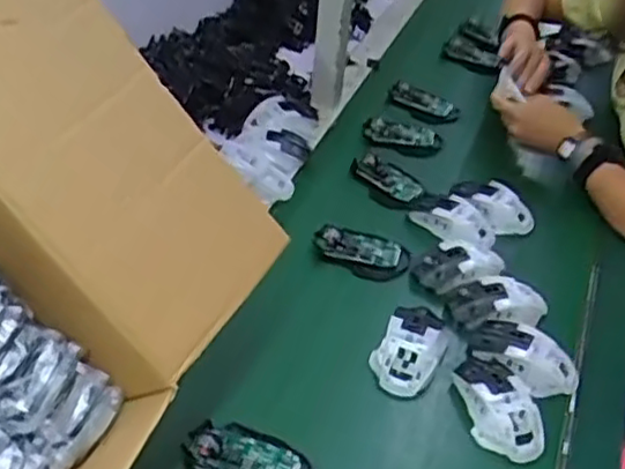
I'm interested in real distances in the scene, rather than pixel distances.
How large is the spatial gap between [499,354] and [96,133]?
0.447 m

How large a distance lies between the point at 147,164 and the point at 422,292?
1.247 ft

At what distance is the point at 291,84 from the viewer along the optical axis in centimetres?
123.1

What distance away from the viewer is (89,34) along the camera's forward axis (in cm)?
59.5

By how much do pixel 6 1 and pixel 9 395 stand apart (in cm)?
27.8

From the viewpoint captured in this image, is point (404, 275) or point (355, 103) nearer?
point (404, 275)

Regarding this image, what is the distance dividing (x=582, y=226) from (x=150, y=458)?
0.649 m

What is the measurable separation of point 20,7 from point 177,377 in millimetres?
293

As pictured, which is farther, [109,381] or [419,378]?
[419,378]

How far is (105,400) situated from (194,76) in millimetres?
699

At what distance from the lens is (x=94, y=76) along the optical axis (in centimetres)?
59.7

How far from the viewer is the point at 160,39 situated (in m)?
1.198

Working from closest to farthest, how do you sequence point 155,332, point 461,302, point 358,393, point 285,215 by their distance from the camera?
point 155,332 < point 358,393 < point 461,302 < point 285,215

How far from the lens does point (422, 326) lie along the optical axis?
2.534ft

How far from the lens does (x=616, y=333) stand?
1.145 m

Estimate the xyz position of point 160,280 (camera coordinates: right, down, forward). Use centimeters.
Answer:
(-11.8, 3.5, 59.3)

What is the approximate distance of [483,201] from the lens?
970 millimetres

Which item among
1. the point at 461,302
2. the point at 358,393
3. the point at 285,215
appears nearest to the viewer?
the point at 358,393

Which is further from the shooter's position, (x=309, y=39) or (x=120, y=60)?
(x=309, y=39)

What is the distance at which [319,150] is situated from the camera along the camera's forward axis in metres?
1.040

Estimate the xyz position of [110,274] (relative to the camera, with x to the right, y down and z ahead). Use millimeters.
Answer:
(-149, 29, 567)

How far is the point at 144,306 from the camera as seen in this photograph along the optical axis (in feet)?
1.901

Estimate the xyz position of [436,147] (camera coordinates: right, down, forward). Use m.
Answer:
(0.174, -0.123, 1.076)
